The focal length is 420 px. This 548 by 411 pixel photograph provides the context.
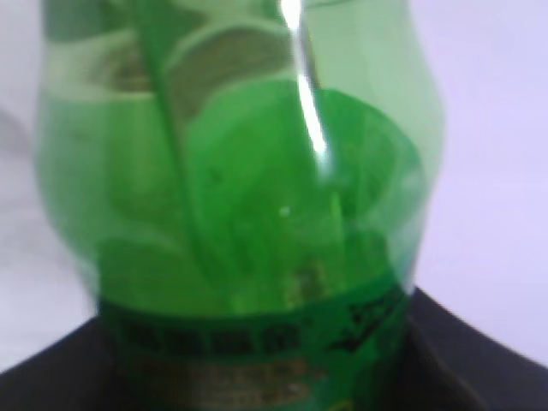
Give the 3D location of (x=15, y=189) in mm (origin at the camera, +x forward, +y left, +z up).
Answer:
(223, 137, 0)

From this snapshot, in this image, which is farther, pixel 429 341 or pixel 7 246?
pixel 7 246

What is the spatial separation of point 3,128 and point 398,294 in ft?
0.717

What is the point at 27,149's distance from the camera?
0.230 metres

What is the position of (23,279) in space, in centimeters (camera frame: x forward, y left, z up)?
(22.0, 13.1, -4.7)

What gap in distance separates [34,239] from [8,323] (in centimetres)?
4.4

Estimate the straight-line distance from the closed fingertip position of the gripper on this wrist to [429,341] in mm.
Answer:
56

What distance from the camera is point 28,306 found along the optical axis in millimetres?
221

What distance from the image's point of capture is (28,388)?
0.060 metres

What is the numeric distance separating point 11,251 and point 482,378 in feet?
0.741

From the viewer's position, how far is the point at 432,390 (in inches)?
2.32

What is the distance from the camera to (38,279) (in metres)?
0.228

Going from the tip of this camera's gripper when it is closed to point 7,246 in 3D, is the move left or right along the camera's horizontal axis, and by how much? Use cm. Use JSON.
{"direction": "left", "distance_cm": 13.4}

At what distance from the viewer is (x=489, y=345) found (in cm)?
7.1

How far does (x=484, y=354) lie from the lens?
0.068m

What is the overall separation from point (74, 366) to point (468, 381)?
2.34 inches

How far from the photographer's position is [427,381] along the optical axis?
0.061m

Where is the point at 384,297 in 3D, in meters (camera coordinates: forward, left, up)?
(0.089, -0.023, -0.023)

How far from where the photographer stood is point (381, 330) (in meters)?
0.084

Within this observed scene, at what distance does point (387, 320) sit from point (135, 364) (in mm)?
47
